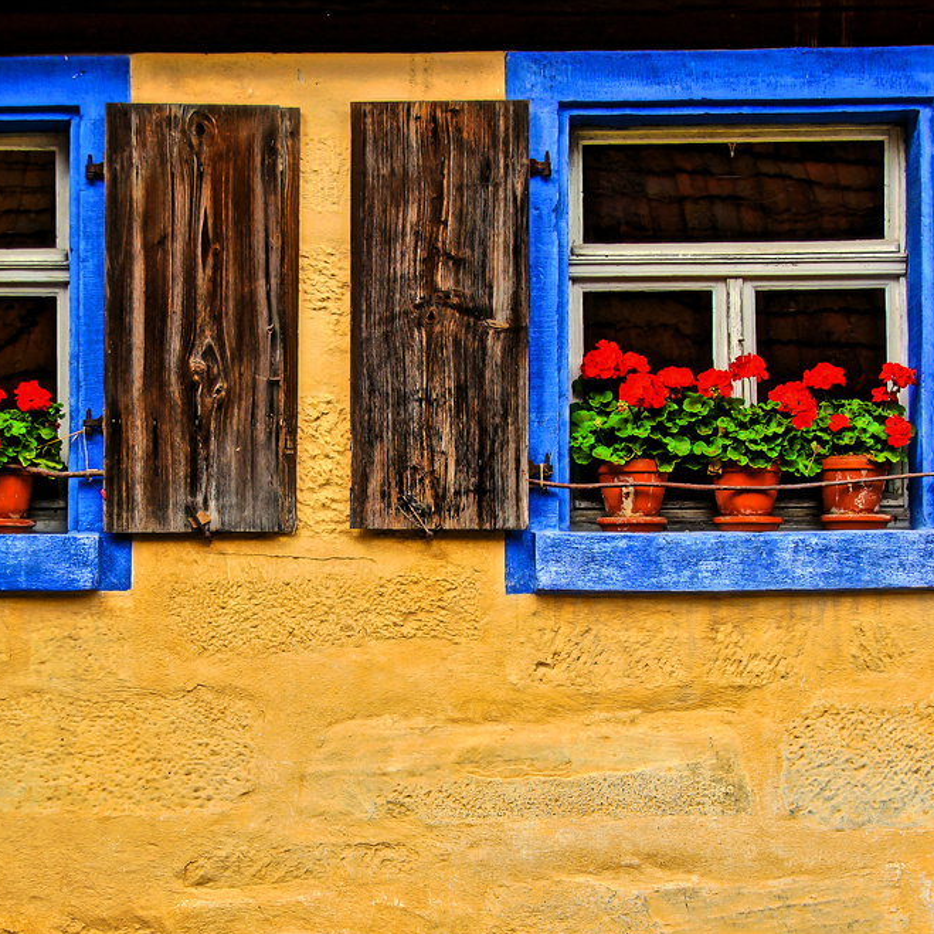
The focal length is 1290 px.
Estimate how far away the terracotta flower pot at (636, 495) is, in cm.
318.2
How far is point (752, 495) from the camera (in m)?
3.178
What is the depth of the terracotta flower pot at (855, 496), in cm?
317.6
